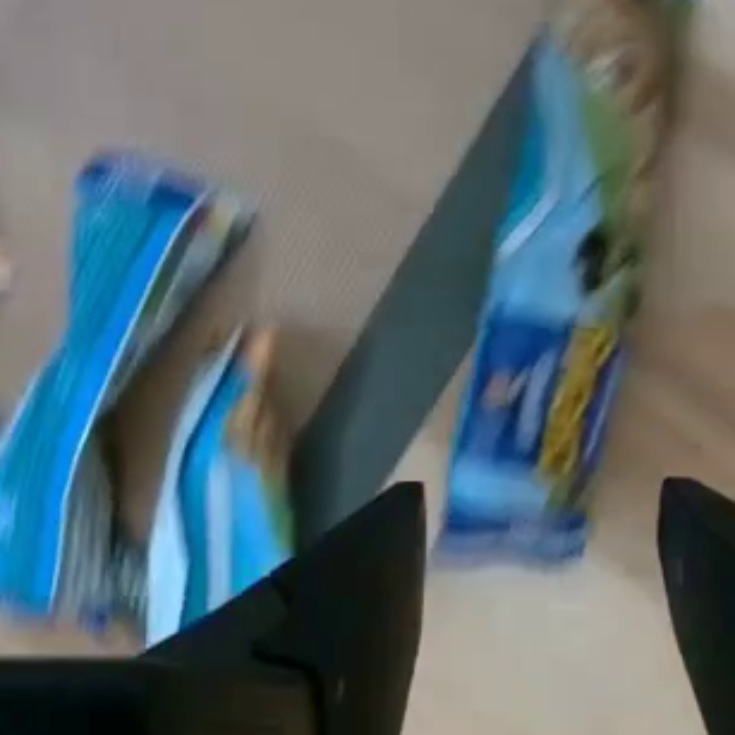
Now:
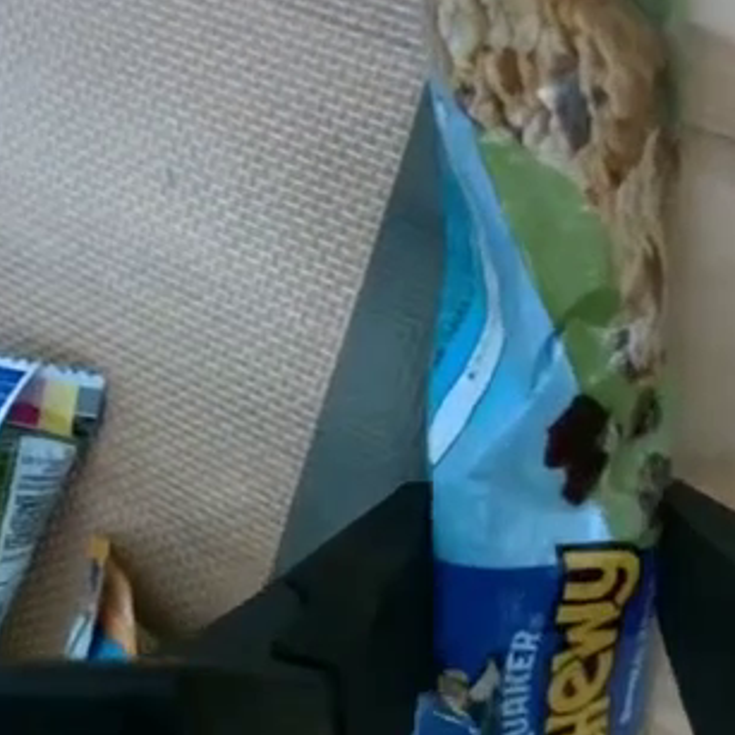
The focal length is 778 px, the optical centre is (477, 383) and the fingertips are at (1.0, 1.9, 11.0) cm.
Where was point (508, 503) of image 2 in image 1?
[545, 283]
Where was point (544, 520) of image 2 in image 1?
[564, 301]
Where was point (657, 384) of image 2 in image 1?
[640, 234]
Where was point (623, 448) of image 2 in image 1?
[614, 272]
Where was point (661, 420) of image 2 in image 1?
[639, 260]
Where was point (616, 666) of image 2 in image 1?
[589, 409]
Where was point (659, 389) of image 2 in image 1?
[641, 239]
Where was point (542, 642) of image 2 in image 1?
[549, 377]
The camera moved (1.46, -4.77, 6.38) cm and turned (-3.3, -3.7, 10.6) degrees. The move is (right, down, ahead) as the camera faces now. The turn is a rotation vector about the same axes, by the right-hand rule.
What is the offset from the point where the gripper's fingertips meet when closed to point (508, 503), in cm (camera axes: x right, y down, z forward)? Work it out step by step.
Same point in image 1: (545, 283)
Lens distortion: small
Corrected for the turn = (545, 283) rotated by (3.3, 3.7, -10.6) degrees = (572, 221)
Shift in y = 221 - 503 = -282 px
Pixels from centre = 221 - 383 = -162 px
Depth = (focal length × move down - pixels from centre × move ahead) / shift = (778 × (-4.77) - (-162) × 6.38) / (-282) = (-3711.06 - (-1033.56)) / (-282) = -2677.5 / (-282) = 9.5 cm
Right of the camera = (x - centre x) × depth / focal length = (508 - 477) × 9.5 / 778 = 0.4 cm
Down from the camera = (y - centre y) × depth / focal length = (503 - 383) × 9.5 / 778 = 1.5 cm
From the fingertips = (right, down, depth) - fingertips = (0.4, 1.5, 9.5) - (1.0, 1.9, 11.0) = (-0.6, -0.4, -1.5) cm
Between the fingers? yes
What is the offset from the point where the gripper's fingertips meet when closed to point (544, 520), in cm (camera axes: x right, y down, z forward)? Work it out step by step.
Same point in image 1: (564, 301)
Lens distortion: small
Corrected for the turn = (564, 301) rotated by (3.3, 3.7, -10.6) degrees = (595, 235)
Shift in y = 235 - 520 = -285 px
Pixels from centre = 235 - 383 = -148 px
Depth = (focal length × move down - pixels from centre × move ahead) / shift = (778 × (-4.77) - (-148) × 6.38) / (-285) = (-3711.06 - (-944.24)) / (-285) = -2766.82 / (-285) = 9.7 cm
Right of the camera = (x - centre x) × depth / focal length = (544 - 477) × 9.7 / 778 = 0.8 cm
Down from the camera = (y - centre y) × depth / focal length = (520 - 383) × 9.7 / 778 = 1.7 cm
From the fingertips = (right, down, depth) - fingertips = (0.8, 1.7, 9.7) - (1.0, 1.9, 11.0) = (-0.2, -0.2, -1.3) cm
Between the fingers? yes
